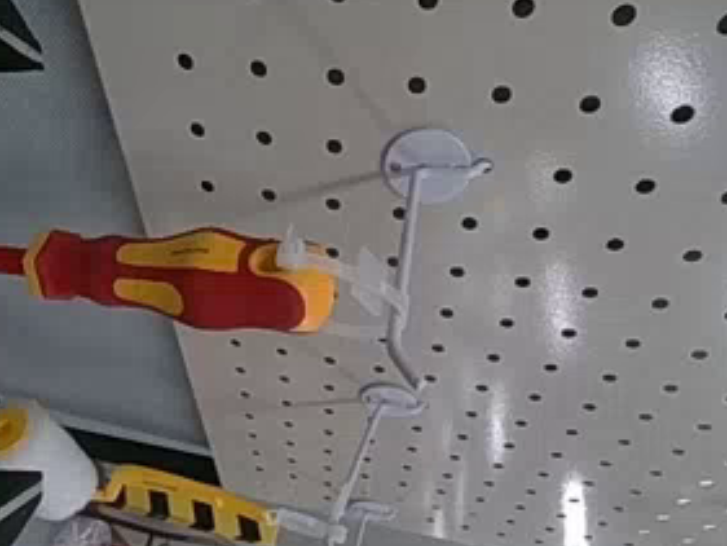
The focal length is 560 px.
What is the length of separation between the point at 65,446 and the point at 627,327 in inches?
11.60

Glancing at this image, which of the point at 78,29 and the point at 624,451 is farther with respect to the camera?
the point at 624,451

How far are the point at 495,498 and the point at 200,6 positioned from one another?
37.3 centimetres

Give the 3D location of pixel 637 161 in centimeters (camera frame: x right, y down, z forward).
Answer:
(9.6, -3.9, 20.7)

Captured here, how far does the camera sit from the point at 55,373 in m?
0.473

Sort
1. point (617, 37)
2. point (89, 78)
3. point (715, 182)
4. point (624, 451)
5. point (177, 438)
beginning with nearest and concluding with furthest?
point (617, 37) < point (715, 182) < point (89, 78) < point (624, 451) < point (177, 438)

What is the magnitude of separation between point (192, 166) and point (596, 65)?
6.29 inches

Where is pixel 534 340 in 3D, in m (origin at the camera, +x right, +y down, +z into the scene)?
(0.083, 0.033, 0.284)

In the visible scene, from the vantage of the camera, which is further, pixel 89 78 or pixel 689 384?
pixel 689 384

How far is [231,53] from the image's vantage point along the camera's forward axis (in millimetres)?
201

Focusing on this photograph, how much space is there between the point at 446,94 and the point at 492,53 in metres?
0.020

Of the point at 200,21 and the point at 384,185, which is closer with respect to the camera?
the point at 200,21

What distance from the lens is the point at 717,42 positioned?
0.176 m

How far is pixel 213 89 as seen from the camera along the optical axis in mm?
213

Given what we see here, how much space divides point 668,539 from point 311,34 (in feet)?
1.385

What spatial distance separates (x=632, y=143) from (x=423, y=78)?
75mm

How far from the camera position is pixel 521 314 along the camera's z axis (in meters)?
0.273

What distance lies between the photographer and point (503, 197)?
8.92 inches

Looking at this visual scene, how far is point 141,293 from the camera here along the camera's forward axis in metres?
0.164

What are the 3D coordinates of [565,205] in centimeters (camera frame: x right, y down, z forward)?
(7.7, -2.6, 22.5)

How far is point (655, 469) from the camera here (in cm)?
35.0

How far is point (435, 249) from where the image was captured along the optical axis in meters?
0.253

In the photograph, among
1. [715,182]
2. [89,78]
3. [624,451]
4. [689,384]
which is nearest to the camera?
[715,182]
